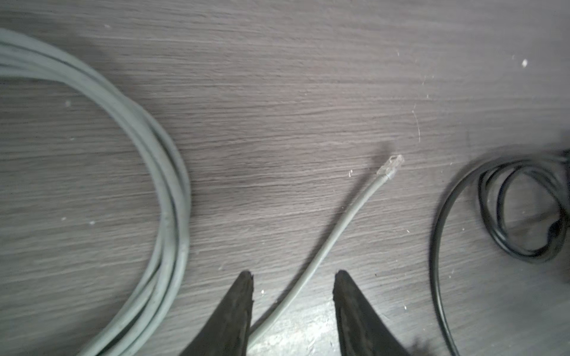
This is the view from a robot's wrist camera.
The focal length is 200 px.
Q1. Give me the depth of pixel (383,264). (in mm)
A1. 176 millimetres, roughly.

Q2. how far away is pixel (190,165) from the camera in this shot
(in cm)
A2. I'd estimate 14.3 centimetres.

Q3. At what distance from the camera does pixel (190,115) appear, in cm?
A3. 14.5 centimetres or so.

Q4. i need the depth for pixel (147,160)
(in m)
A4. Around 0.124 metres.

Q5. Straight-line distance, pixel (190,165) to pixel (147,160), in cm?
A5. 2.6 centimetres

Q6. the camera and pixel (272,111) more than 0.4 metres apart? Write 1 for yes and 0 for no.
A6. 0

